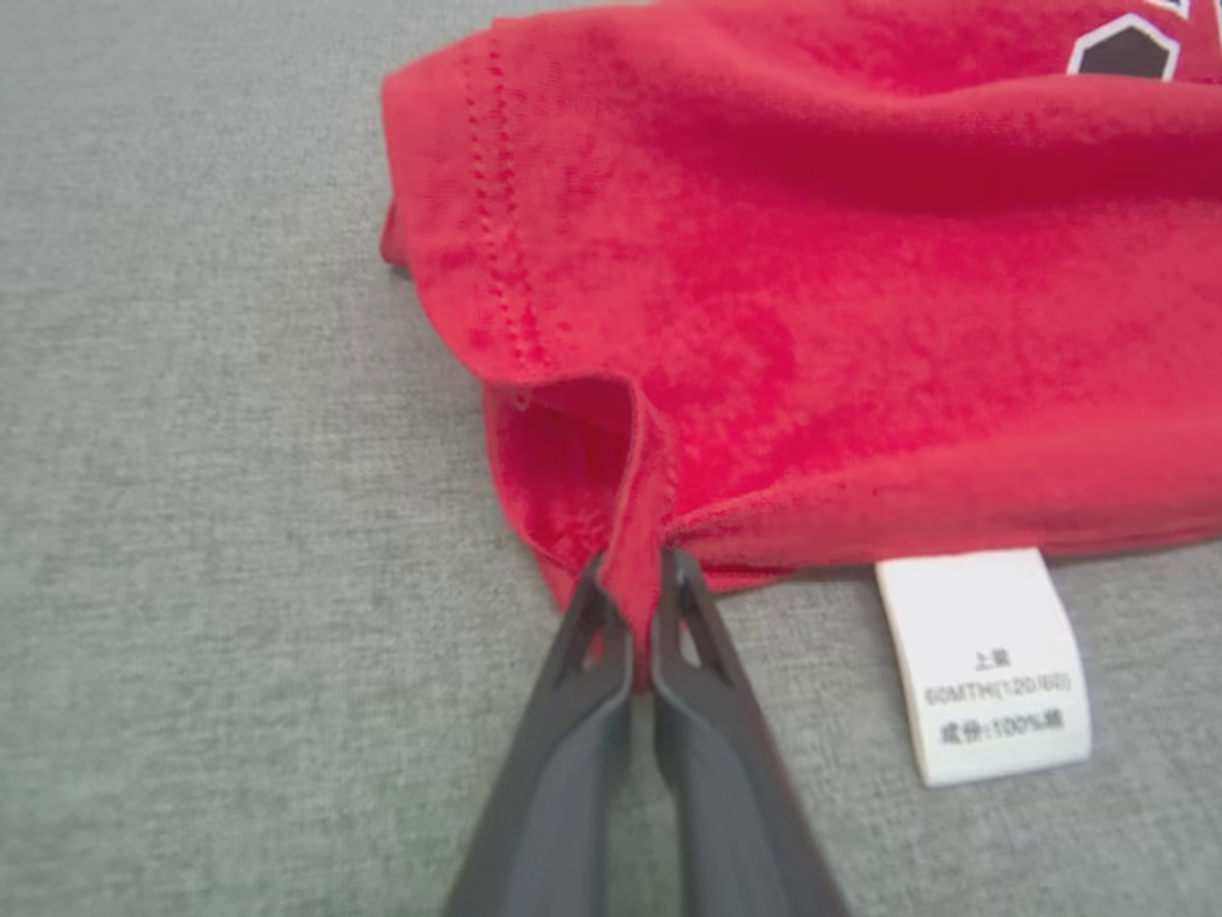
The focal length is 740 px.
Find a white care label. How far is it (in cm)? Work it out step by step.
Position in the image: (985, 666)
Opposite edges: (964, 554), (1012, 774)
Span in the image = √((1012 − 964)² + (774 − 554)²) = 225 px
Physical span ≈ 3.2 cm
Depth = focal length × physical span ÷ span in the image = 740 × 3.2 ÷ 225 = 10.5 cm
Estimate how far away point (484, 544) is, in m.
0.111
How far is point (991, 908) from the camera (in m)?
0.093
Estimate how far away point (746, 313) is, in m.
0.125
